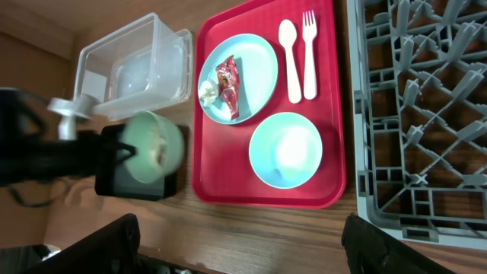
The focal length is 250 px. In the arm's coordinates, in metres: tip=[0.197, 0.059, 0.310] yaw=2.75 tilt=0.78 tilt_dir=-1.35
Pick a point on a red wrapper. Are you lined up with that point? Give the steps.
Red wrapper: at (227, 71)
Going straight down, the gripper lands at: (346, 194)
Offset right in the image ≈ -0.211 m
Offset up in the image ≈ 0.241 m
Image right, in the arm's axes = (cos(yaw), sin(yaw)) = (cos(2.75), sin(2.75)) = (-0.924, 0.382)
Image up, in the arm's axes = (-sin(yaw), cos(yaw)) = (-0.382, -0.924)
Move = offset right × image right + offset up × image up = -0.211 × (-0.924, 0.382) + 0.241 × (-0.382, -0.924) = (0.103, -0.303) m
Target = tip + move = (0.197, 0.059) + (0.103, -0.303) = (0.300, -0.244) m
Length of the move = √(0.103² + (-0.303)²) = 0.320 m
Lined up (within 0.02 m)? 0.320 ≥ 0.02, so no
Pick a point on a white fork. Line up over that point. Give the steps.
White fork: at (310, 30)
Going straight down, the gripper lands at: (346, 194)
Offset right in the image ≈ -0.039 m
Offset up in the image ≈ 0.279 m
Image right, in the arm's axes = (cos(yaw), sin(yaw)) = (cos(2.75), sin(2.75)) = (-0.924, 0.382)
Image up, in the arm's axes = (-sin(yaw), cos(yaw)) = (-0.382, -0.924)
Move = offset right × image right + offset up × image up = -0.039 × (-0.924, 0.382) + 0.279 × (-0.382, -0.924) = (-0.071, -0.273) m
Target = tip + move = (0.197, 0.059) + (-0.071, -0.273) = (0.126, -0.214) m
Length of the move = √((-0.071)² + (-0.273)²) = 0.282 m
Lined up before the move (within 0.02 m)? 0.282 ≥ 0.02, so no
